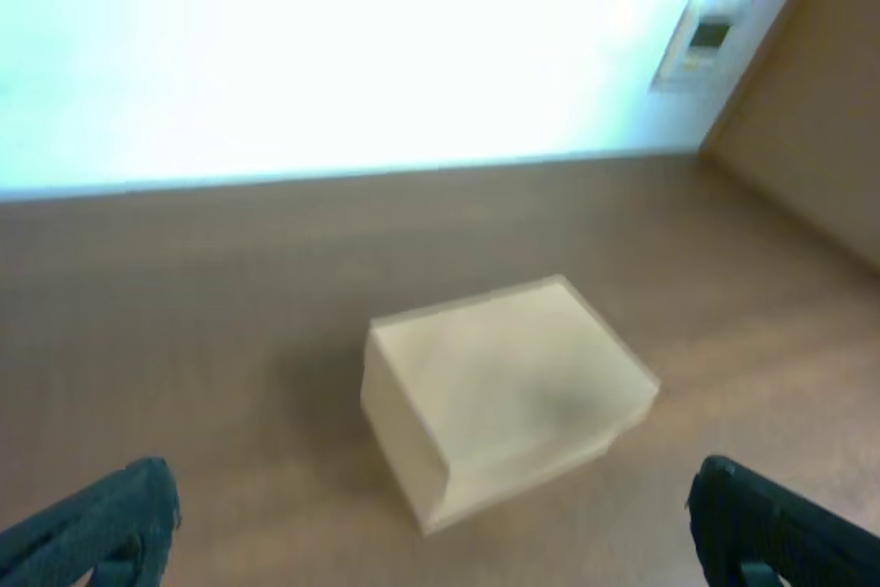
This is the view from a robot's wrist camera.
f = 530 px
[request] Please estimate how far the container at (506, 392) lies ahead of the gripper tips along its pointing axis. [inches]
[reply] 9.8 in
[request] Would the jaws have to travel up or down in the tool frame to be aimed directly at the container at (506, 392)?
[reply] down
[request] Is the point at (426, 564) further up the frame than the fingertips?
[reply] no
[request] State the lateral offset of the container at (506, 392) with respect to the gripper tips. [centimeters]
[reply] 4.8 cm to the right
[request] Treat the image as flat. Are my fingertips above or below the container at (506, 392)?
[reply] below
